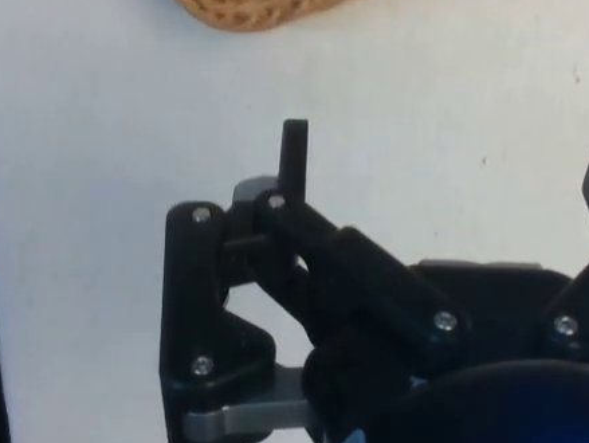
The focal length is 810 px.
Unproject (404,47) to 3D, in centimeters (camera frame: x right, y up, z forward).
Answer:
(6.0, 9.5, 44.7)

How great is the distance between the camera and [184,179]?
0.501 metres

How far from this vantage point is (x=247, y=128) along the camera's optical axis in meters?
0.480

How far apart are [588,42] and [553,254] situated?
0.445 feet

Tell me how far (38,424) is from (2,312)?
4.11 inches

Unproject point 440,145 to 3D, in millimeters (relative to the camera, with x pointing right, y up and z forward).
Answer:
(85, 44, 475)

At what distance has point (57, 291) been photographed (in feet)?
1.812

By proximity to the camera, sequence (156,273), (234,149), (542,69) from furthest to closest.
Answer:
(156,273)
(234,149)
(542,69)

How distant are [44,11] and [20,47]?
27 millimetres

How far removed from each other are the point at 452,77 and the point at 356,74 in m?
0.054

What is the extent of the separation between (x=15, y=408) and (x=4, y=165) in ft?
0.662

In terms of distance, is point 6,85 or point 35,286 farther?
point 35,286

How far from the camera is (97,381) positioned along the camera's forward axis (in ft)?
1.942

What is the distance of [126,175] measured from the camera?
1.651ft

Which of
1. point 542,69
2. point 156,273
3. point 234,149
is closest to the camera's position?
point 542,69

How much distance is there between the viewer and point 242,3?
1.313ft

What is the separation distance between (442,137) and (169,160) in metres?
0.162

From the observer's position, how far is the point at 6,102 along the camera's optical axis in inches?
19.10

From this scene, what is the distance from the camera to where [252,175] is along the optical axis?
1.657ft

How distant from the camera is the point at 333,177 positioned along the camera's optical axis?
49.1 cm

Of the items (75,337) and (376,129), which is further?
(75,337)

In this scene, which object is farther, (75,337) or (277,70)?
(75,337)

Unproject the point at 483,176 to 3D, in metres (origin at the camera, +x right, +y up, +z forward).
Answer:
(0.113, 0.027, 0.483)
